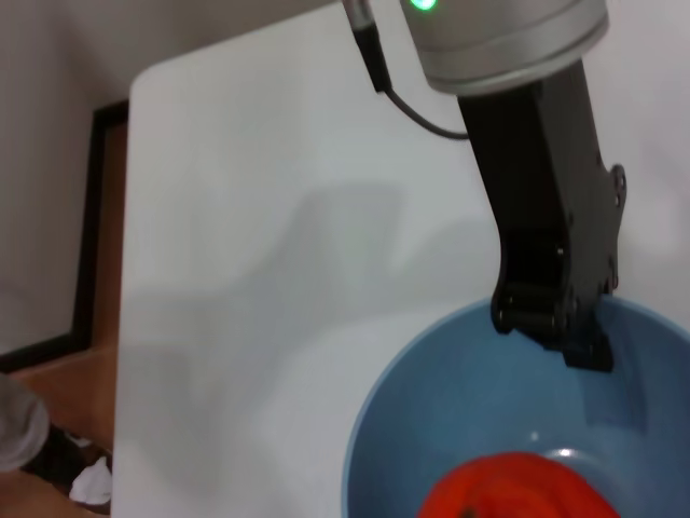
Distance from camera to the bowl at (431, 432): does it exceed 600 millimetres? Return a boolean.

False

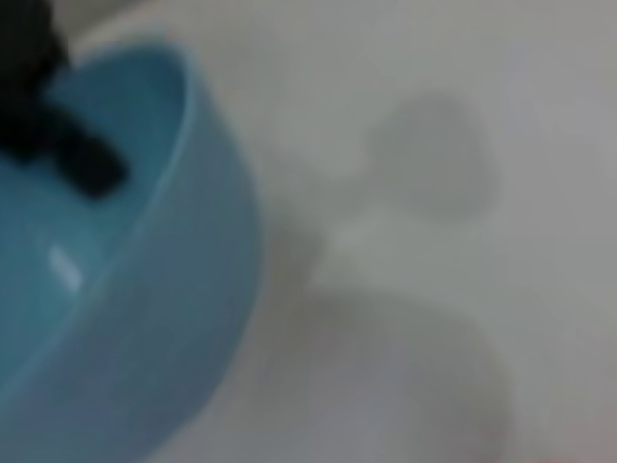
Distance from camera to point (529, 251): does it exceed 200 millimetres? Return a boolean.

True

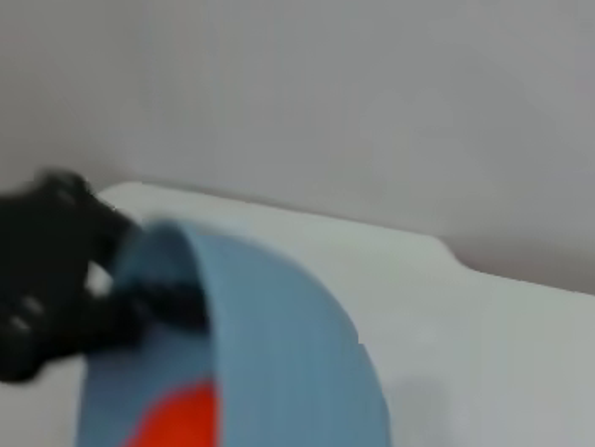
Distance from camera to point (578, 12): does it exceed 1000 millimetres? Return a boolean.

False

